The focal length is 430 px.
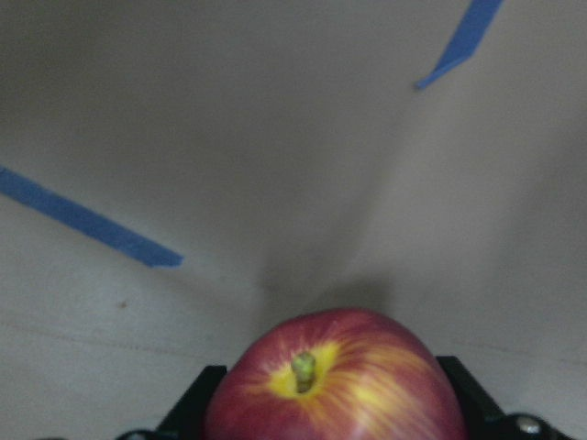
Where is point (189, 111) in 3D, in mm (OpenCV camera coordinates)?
(-39, -40, 159)

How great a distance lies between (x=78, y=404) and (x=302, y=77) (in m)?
0.16

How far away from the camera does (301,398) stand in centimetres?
11.8

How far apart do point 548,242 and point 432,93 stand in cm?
7.0

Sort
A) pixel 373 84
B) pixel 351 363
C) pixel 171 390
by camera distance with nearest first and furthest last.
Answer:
pixel 351 363, pixel 373 84, pixel 171 390

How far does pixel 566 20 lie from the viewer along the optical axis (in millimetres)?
147

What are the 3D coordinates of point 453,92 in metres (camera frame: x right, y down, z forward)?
(0.056, -0.046, 0.152)

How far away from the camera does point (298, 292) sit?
0.17m

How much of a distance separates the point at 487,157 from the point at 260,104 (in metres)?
0.09

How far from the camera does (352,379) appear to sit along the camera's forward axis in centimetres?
11.8

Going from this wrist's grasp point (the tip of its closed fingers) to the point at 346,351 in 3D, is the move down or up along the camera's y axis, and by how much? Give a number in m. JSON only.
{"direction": "up", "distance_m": 0.019}

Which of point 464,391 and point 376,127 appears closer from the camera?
point 464,391

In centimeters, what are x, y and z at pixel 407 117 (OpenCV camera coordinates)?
(4.1, -3.7, 15.5)

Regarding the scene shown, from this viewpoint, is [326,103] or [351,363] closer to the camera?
[351,363]

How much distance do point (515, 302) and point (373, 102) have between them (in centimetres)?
9.3

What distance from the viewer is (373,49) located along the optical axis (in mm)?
152

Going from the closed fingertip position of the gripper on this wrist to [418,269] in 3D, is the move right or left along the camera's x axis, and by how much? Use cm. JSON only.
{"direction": "right", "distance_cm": 3.5}

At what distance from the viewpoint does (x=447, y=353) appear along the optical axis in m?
0.17

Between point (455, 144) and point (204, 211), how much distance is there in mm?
96

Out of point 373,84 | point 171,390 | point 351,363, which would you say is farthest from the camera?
point 171,390

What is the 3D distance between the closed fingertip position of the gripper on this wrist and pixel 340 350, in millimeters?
39

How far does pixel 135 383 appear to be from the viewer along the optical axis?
0.17 meters

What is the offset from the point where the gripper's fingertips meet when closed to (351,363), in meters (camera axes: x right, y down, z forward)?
(0.004, -0.017, -0.039)

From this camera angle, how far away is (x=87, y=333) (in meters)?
0.17

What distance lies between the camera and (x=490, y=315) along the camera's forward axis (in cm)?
16.3

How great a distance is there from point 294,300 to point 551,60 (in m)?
0.13

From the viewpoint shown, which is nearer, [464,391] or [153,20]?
[464,391]
